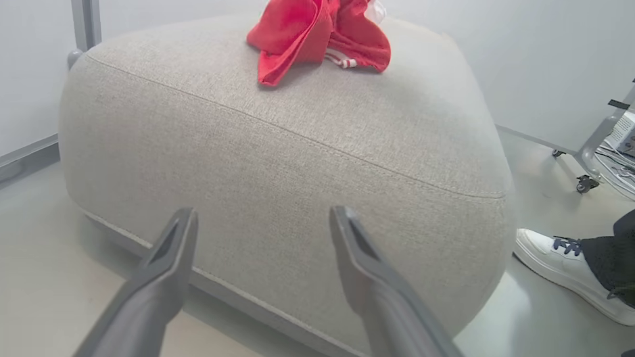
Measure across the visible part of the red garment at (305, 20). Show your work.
Actual size: about 14.5 cm
Edge pixels: (247, 37), (368, 3)
Size in the image = sqrt((368 - 247)^2 + (37 - 3)^2) = 126 px
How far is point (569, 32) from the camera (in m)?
1.04
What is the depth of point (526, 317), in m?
0.62
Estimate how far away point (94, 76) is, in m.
0.38
